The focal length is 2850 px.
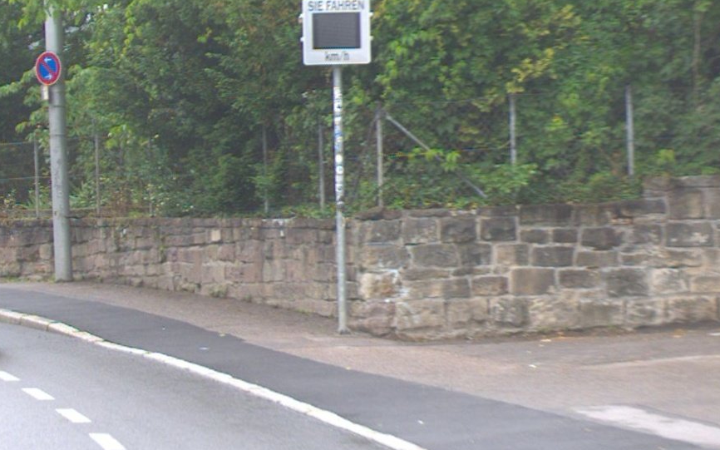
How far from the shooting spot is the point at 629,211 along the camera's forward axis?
87.1 ft

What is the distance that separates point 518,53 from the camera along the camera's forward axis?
27.0 meters

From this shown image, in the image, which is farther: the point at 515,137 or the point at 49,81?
the point at 49,81

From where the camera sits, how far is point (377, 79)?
88.6ft

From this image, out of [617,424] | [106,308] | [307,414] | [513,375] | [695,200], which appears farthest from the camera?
[106,308]

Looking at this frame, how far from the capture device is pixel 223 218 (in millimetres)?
31969

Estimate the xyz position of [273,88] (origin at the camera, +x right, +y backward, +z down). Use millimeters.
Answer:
(-897, -29288, -1394)

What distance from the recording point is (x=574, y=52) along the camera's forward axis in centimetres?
2700

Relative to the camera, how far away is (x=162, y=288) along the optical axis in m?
33.0

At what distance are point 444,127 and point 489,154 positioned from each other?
692 millimetres

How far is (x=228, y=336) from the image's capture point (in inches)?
1042

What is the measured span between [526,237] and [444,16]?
7.20 feet

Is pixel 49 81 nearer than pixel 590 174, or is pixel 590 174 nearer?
pixel 590 174

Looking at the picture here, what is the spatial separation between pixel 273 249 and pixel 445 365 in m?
7.99

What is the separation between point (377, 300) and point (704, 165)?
3.33 meters

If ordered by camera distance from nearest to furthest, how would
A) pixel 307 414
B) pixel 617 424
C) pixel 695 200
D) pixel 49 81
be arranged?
1. pixel 617 424
2. pixel 307 414
3. pixel 695 200
4. pixel 49 81

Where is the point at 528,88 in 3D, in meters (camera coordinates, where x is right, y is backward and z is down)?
(1.60, -27.17, -1.29)

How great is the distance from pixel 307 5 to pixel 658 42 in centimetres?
355

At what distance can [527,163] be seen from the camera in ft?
89.6

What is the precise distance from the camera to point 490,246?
87.4ft

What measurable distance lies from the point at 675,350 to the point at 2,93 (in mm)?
26125

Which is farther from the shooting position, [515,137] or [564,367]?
[515,137]

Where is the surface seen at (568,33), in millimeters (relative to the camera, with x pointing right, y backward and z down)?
(1984, -27215, -1817)
